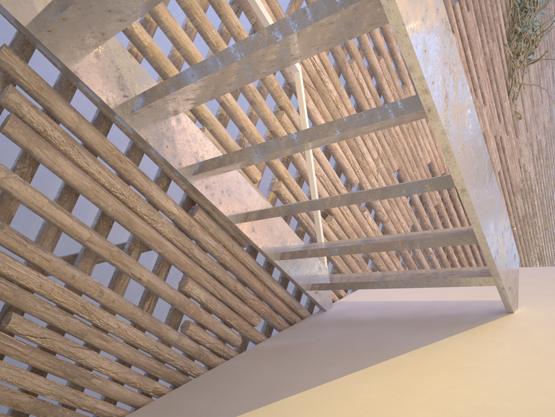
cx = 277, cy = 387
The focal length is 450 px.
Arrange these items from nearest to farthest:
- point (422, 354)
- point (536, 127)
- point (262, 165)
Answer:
point (422, 354) < point (262, 165) < point (536, 127)

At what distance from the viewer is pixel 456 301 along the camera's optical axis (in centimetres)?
120

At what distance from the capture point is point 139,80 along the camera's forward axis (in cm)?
81

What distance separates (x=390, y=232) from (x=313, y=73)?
648mm

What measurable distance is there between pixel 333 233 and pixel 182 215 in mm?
598

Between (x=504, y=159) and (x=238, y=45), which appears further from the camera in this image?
(x=504, y=159)

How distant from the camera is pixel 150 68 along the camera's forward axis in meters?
2.58

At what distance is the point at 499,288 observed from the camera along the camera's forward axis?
3.11ft

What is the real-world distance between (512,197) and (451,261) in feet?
3.88

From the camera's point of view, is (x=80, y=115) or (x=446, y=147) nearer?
(x=446, y=147)

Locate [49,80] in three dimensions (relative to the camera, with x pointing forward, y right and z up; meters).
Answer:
(2.23, -1.14, 1.54)

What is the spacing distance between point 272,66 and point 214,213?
0.38 metres

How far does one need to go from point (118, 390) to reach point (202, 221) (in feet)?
1.39

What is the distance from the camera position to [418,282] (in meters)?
1.06

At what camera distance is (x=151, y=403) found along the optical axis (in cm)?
92

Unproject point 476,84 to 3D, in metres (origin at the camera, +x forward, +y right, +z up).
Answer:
(2.25, 1.01, 1.53)

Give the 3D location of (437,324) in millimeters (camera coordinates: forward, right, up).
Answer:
(1054, 377, 150)

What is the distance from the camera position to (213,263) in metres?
1.03

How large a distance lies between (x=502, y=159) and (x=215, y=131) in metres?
2.48

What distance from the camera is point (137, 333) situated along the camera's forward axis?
899mm

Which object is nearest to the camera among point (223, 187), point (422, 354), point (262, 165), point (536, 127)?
point (422, 354)

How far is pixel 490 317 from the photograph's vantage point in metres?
1.03

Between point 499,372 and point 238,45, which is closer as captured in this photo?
point 238,45
